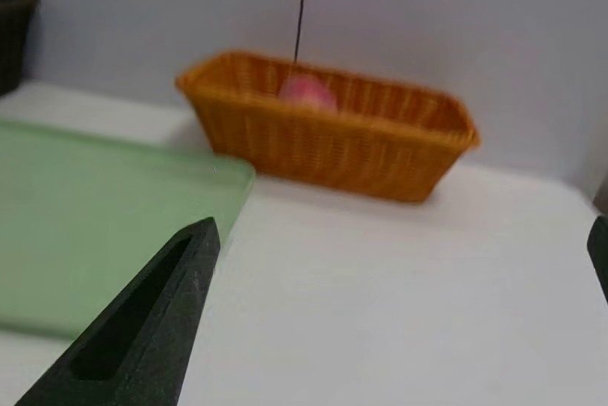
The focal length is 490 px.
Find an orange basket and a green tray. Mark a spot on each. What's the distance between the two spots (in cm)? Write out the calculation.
Orange basket: pixel (377, 148), depth ≈ 44.9 cm
Green tray: pixel (32, 210), depth ≈ 38.8 cm
Gap in the image plane ≈ 28.7 cm
Depth gap = 44.9 - 38.8 = 6.1 cm
Straight-line distance = √(gap in the image plane² + depth gap²) = √(28.7² + 6.1²) = 29.3 cm
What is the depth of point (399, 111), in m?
0.590
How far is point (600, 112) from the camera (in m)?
0.617
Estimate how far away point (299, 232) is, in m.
0.449
